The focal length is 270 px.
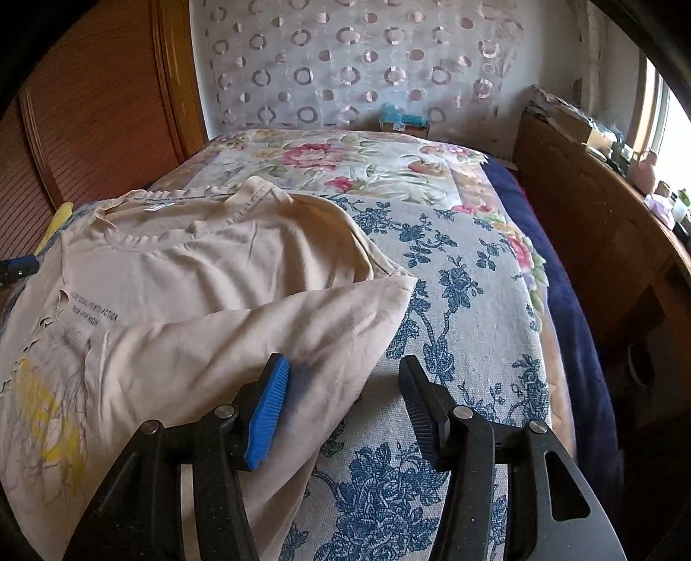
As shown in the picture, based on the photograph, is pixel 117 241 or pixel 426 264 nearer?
pixel 426 264

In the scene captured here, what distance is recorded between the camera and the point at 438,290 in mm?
154

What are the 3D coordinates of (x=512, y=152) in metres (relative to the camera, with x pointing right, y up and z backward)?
(1.223, 1.034, -1.457)

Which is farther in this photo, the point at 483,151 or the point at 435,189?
the point at 483,151

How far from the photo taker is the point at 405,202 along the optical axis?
0.709ft

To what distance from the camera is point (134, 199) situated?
0.241 metres

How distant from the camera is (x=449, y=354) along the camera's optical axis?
12.7 centimetres

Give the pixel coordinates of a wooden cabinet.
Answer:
[605, 207]

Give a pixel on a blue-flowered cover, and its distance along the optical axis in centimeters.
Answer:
(454, 328), 13.8 centimeters

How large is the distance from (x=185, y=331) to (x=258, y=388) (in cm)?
7.1

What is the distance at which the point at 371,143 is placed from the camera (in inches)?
39.66

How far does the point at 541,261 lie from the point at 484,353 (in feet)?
2.064

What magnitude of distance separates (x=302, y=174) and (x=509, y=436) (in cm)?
87.2

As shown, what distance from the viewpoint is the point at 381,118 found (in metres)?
1.447

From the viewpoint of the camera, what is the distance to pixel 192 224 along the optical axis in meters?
0.197

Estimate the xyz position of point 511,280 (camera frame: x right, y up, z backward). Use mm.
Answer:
(117, 10, -162)

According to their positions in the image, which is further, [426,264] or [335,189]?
[335,189]

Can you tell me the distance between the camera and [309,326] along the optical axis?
124 mm

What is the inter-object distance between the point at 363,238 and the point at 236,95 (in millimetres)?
2088
